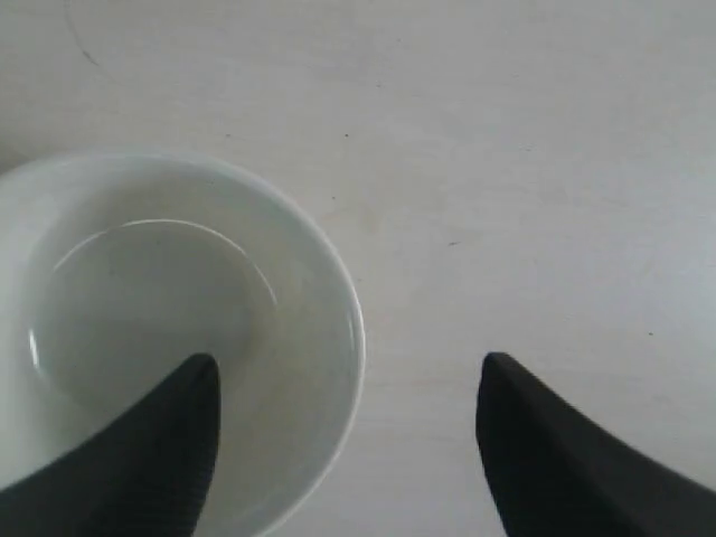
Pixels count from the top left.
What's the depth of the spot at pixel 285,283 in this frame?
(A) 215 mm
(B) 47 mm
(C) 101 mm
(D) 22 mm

A

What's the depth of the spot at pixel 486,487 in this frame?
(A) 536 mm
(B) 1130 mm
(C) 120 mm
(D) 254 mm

D

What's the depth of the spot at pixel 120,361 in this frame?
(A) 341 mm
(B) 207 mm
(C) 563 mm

B

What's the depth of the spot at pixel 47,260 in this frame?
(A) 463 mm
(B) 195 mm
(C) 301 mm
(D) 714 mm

B

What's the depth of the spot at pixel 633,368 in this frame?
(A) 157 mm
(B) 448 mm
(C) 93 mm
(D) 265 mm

D

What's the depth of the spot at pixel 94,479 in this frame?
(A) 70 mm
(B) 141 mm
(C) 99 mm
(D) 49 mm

A

